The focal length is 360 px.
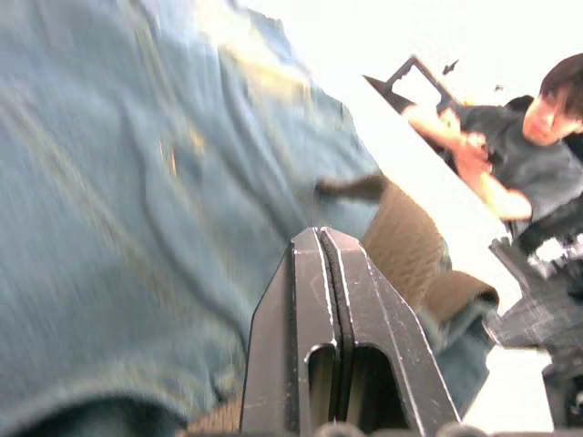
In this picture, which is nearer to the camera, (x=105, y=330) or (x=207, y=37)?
(x=105, y=330)

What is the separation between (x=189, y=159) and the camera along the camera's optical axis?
191 mm

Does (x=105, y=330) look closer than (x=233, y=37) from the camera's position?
Yes

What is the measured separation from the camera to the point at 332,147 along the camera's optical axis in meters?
0.334

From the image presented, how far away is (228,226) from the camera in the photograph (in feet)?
0.616

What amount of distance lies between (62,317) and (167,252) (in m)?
0.046

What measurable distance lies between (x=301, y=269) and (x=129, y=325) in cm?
8.4

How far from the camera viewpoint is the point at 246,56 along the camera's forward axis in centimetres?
33.9

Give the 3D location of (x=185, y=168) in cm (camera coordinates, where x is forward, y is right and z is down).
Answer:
(18.5, -5.4, -2.6)

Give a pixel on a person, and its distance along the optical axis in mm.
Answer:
(528,156), 1054 mm

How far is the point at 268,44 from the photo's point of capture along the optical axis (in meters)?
0.405

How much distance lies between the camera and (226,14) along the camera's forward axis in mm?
382

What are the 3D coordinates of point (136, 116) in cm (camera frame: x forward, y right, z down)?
(18.8, -8.1, -5.4)

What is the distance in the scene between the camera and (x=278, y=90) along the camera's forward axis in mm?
339

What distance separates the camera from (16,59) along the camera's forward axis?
0.167 metres

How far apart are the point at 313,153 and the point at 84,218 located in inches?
7.61

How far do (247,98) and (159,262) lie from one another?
0.167 m

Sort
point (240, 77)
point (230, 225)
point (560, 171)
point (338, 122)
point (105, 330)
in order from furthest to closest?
1. point (560, 171)
2. point (338, 122)
3. point (240, 77)
4. point (230, 225)
5. point (105, 330)
